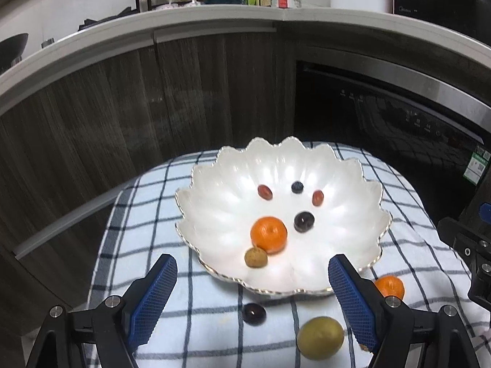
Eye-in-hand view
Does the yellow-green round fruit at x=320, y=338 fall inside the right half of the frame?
Yes.
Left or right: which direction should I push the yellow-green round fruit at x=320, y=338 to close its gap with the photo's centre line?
Left.
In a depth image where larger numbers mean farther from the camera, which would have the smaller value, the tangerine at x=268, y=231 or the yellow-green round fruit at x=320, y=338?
The yellow-green round fruit.
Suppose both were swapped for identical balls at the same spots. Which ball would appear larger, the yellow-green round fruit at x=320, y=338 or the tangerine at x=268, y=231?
The yellow-green round fruit.
